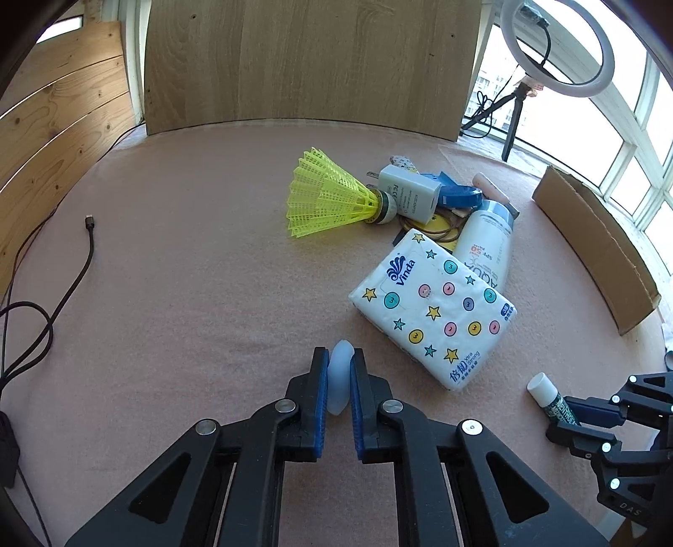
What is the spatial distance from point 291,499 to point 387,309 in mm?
103

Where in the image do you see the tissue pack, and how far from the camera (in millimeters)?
(433, 311), 118 millimeters

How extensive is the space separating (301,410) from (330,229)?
13.7cm

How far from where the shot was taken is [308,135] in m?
0.299

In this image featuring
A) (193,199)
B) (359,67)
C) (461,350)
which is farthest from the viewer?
(359,67)

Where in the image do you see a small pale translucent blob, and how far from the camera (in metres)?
(338, 381), 0.109 metres

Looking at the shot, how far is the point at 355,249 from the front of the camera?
17.9cm

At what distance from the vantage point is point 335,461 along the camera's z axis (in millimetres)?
99

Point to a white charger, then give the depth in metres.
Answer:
[408, 193], 0.187 metres

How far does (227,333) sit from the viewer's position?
0.428 ft

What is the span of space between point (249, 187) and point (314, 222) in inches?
3.75

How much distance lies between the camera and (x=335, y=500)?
0.088 m

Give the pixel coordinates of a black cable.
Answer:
(88, 236)

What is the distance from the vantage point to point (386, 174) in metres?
0.189

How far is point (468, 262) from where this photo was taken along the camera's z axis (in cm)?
15.6

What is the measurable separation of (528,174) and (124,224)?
0.636 m

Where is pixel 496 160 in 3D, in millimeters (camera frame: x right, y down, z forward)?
(289, -228, 366)

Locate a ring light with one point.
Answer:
(555,46)

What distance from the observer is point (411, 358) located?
135mm

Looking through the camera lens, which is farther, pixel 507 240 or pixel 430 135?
pixel 430 135

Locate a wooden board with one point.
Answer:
(311, 63)

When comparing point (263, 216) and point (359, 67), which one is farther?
point (359, 67)

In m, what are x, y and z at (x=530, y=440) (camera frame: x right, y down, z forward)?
(0.121, 0.096, 0.106)
